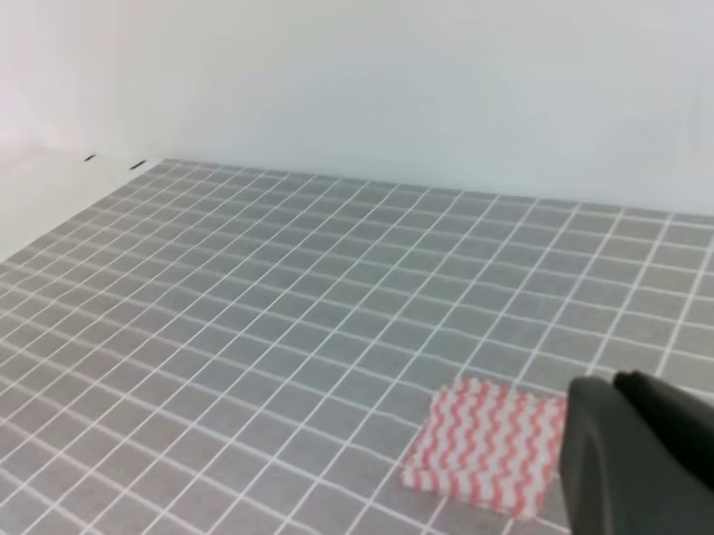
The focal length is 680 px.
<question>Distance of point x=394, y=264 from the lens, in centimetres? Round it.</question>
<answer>Estimated at 75 centimetres.</answer>
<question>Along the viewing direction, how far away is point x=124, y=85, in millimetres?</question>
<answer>1127 millimetres, roughly.</answer>
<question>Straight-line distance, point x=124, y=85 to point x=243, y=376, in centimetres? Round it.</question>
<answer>Close to 69 centimetres.</answer>
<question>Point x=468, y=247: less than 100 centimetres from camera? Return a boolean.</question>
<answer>true</answer>
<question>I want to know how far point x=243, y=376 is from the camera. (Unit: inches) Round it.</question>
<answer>25 inches.</answer>
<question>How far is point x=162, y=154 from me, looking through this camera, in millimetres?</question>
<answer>I'd say 1183 millimetres.</answer>
